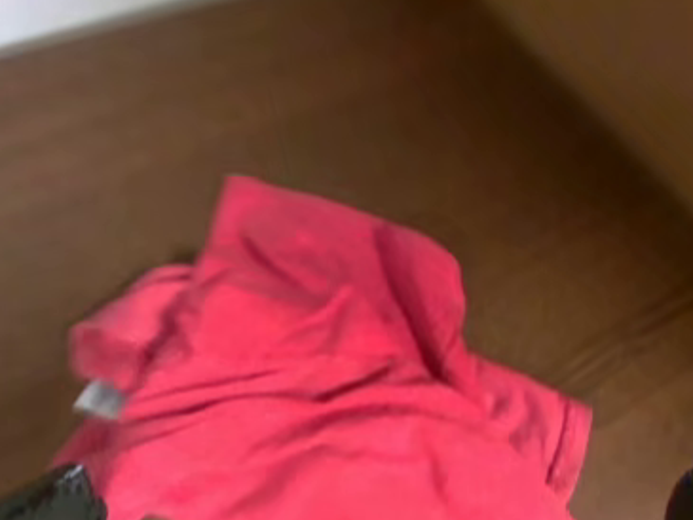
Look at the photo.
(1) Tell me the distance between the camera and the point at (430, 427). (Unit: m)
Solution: ~0.323 m
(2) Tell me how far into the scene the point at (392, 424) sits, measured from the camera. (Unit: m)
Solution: ~0.319 m
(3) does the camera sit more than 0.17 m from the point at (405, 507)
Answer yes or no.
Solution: Yes
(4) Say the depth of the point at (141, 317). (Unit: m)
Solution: ~0.334 m
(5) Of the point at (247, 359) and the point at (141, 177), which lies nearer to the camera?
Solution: The point at (247, 359)
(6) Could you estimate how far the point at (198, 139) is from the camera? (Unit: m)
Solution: ~0.434 m
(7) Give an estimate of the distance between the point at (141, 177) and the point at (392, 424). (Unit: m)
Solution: ~0.232 m
